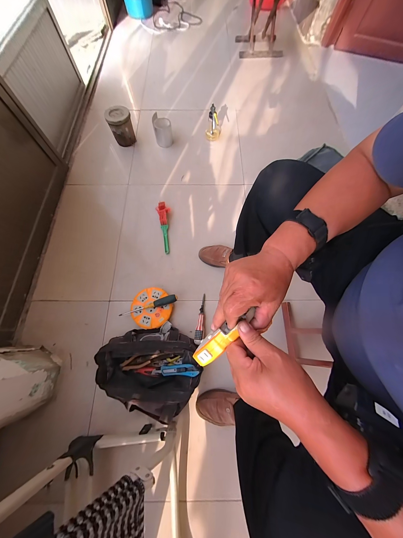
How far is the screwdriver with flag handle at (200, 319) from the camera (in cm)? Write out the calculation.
Edges: (205, 294), (197, 344)
Actual span parallel to the image plane ~ 19.3 cm
Span in pixels = sqrt((205 - 197)**2 + (344 - 294)**2) = 51 px
Focal length ~ 180 px
Distance = focal length * actual span / span in pixels = 180 * 19.3 / 51 = 68.1 cm
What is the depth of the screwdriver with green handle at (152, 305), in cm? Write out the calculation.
Edges: (118, 316), (177, 297)
Actual span parallel to the image plane ~ 23.2 cm
Span in pixels = sqrt((177 - 118)**2 + (316 - 297)**2) = 62 px
Distance = focal length * actual span / span in pixels = 180 * 23.2 / 62 = 67.4 cm
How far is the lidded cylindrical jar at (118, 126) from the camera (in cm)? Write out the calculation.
Edges: (115, 105), (124, 147)
Actual span parallel to the image plane ~ 22.4 cm
Span in pixels = sqrt((124 - 115)**2 + (147 - 105)**2) = 43 px
Distance = focal length * actual span / span in pixels = 180 * 22.4 / 43 = 93.8 cm
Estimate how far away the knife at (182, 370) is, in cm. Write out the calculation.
Edges: (160, 369), (199, 370)
Actual span parallel to the image plane ~ 12.8 cm
Span in pixels = sqrt((199 - 160)**2 + (370 - 369)**2) = 39 px
Distance = focal length * actual span / span in pixels = 180 * 12.8 / 39 = 59.1 cm
